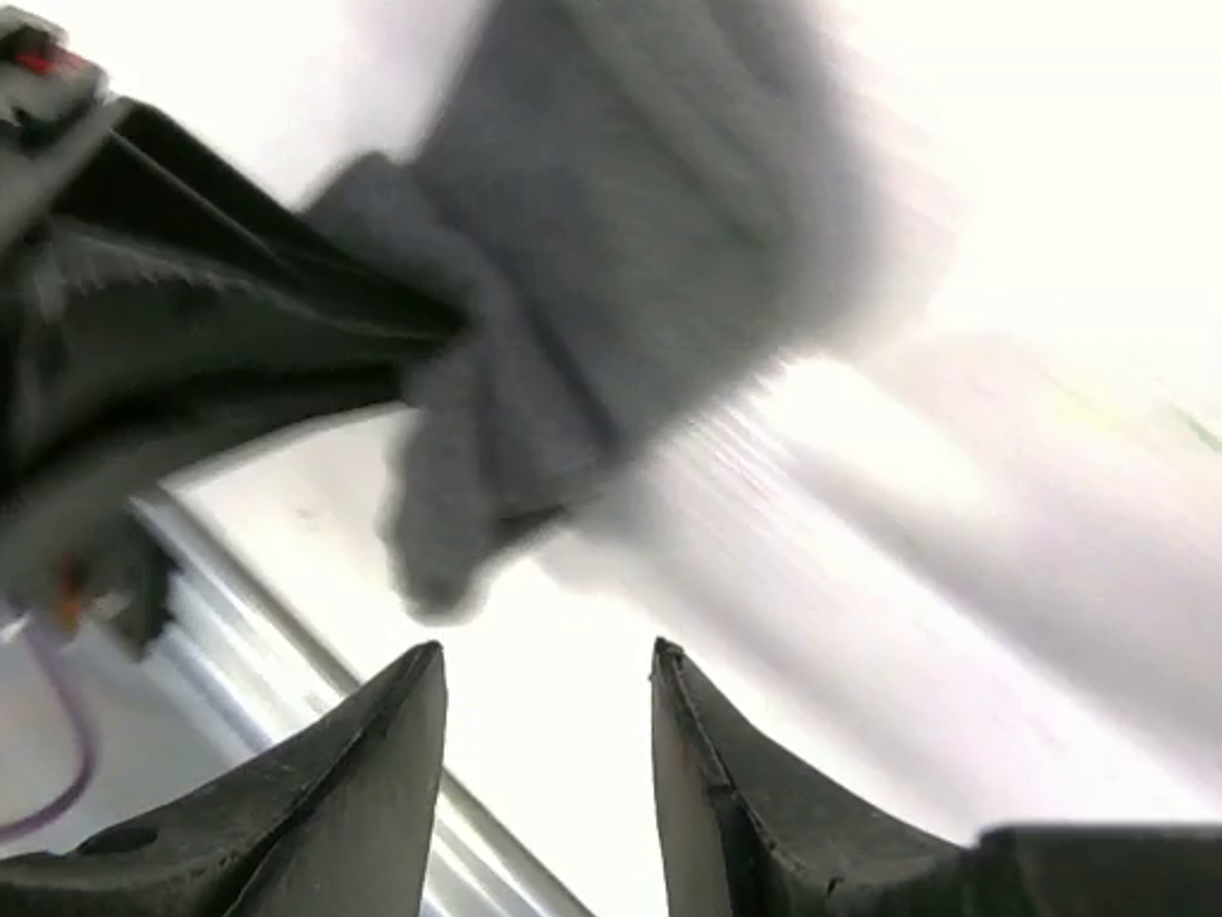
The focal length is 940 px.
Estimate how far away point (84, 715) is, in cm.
50.3
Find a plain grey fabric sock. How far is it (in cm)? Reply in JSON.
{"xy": [631, 199], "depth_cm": 18.6}
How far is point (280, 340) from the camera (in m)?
0.16
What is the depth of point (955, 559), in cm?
17.6
